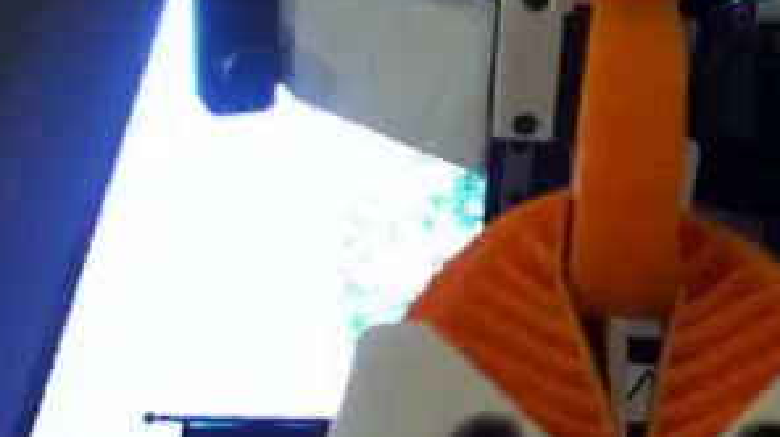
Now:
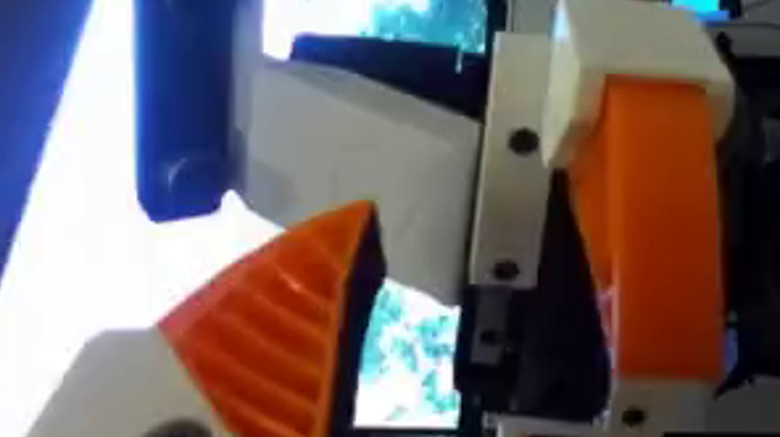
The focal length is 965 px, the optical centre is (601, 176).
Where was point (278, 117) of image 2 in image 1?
[321, 9]
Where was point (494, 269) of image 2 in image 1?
[514, 124]
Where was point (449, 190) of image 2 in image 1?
[471, 62]
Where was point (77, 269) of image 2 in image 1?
[148, 275]
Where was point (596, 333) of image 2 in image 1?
hidden
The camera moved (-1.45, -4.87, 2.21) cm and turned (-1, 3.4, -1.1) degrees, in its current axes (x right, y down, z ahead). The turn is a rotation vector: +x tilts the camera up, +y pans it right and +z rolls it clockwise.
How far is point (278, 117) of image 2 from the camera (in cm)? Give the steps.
In image 1: (321, 9)
Lens distortion: small
With the camera's turn undone = (321, 9) rotated by (1, -3.4, 1.1) degrees = (260, -18)
Parallax in y = -18 - 117 = -135 px
Pixels from centre = -18 - 176 = -194 px
Depth = (focal length * move down - pixels from centre * move ahead) / parallax = (965 * (-4.87) - (-194) * 2.21) / (-135) = (-4699.55 - (-428.74)) / (-135) = -4270.81 / (-135) = 31.6 cm
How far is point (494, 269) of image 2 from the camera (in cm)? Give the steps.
In image 1: (514, 124)
Lens distortion: small
With the camera's turn undone = (514, 124) rotated by (1, -3.4, 1.1) degrees = (457, 104)
Parallax in y = 104 - 269 = -165 px
Pixels from centre = 104 - 176 = -72 px
Depth = (focal length * move down - pixels from centre * move ahead) / parallax = (965 * (-4.87) - (-72) * 2.21) / (-165) = (-4699.55 - (-159.12)) / (-165) = -4540.43 / (-165) = 27.5 cm
